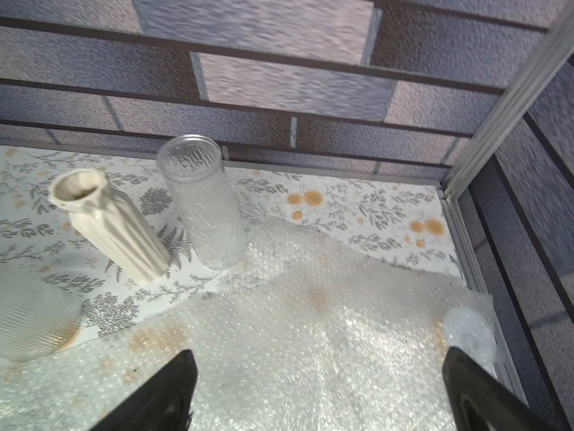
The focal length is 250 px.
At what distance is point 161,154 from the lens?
301 millimetres

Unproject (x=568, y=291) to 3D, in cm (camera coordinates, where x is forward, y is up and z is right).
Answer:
(31.6, -10.4, 41.4)

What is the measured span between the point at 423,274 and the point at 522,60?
38.8 cm

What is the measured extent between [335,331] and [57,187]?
1.245 feet

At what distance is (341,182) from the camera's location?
0.56 meters

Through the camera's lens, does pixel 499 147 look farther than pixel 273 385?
Yes

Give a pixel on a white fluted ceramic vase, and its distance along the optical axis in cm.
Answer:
[110,226], 31.7 cm

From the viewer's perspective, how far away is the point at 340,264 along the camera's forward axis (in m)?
0.45

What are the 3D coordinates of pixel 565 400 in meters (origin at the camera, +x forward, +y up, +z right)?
(0.308, -0.248, 0.401)

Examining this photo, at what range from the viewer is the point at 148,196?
518 mm

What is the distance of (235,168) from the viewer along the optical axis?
22.32 inches

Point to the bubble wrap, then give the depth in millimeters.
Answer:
(304, 362), 359 millimeters

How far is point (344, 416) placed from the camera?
0.32m

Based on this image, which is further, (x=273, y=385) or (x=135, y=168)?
(x=135, y=168)

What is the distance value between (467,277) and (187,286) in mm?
510

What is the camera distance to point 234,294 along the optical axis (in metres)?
0.41

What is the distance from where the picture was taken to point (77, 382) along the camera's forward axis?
1.153 feet

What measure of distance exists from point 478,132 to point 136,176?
2.351 ft

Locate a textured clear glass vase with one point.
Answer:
(203, 203)
